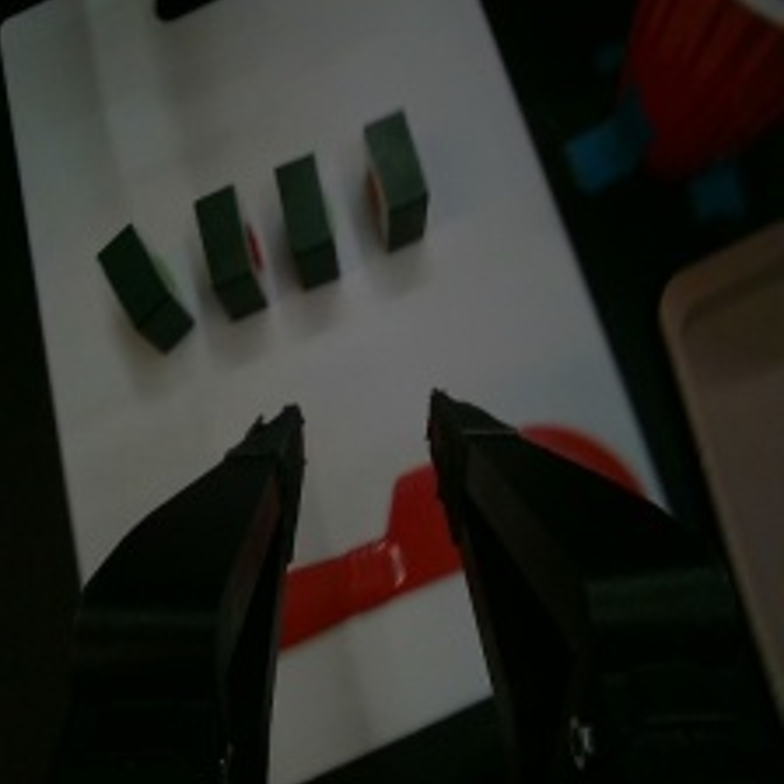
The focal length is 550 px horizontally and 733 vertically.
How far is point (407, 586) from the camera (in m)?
0.243
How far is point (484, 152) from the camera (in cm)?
28.5
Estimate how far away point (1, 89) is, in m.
0.330
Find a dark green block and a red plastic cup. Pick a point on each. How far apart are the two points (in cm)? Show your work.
Dark green block: pixel (400, 183), depth ≈ 24.7 cm
Red plastic cup: pixel (705, 64), depth ≈ 20.4 cm
Gap in the image plane ≈ 11.2 cm
Depth gap = 24.7 - 20.4 = 4.3 cm
Straight-line distance = √(gap in the image plane² + depth gap²) = √(11.2² + 4.3²) = 12.0 cm
